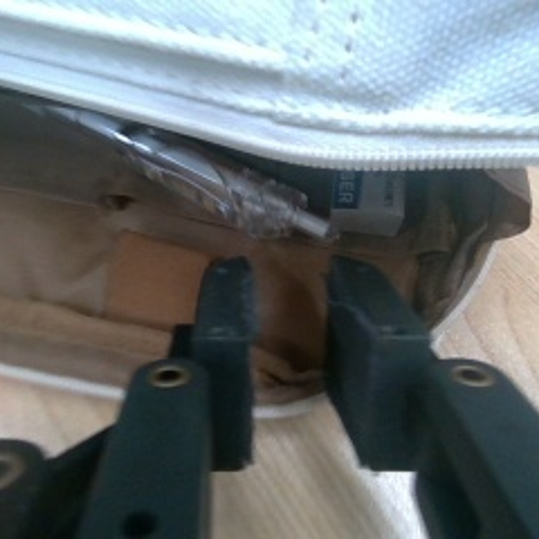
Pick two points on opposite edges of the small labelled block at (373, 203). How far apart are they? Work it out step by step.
Physical size ≈ 1.8 cm
Endpoints: (333, 203), (403, 203)
Size in the image = 403 - 333 = 70 px
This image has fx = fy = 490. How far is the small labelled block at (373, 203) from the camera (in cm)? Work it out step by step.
Distance = focal length × physical size / size in the image = 490 × 1.8 / 70 = 12.6 cm
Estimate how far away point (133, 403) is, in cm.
6.6
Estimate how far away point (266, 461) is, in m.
0.117
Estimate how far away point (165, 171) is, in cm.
14.0
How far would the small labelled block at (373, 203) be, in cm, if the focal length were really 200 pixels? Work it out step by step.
Distance = focal length × physical size / size in the image = 200 × 1.8 / 70 = 5.1 cm
